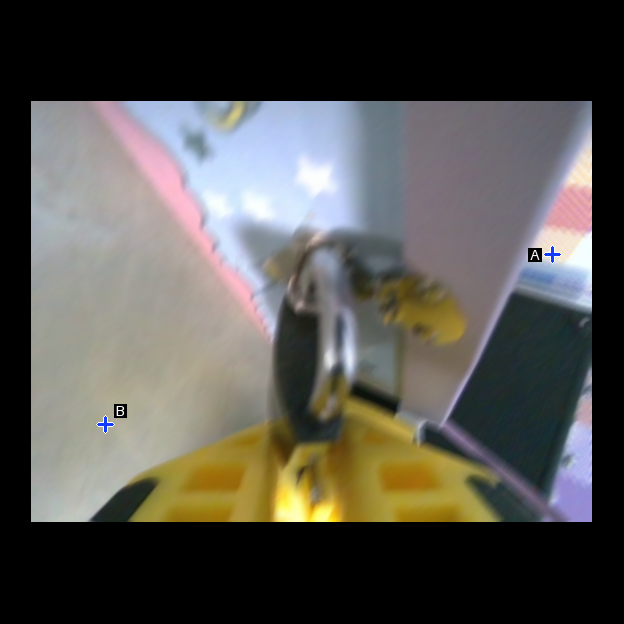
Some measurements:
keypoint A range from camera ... 21 in
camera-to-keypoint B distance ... 3 in
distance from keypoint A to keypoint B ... 26 in
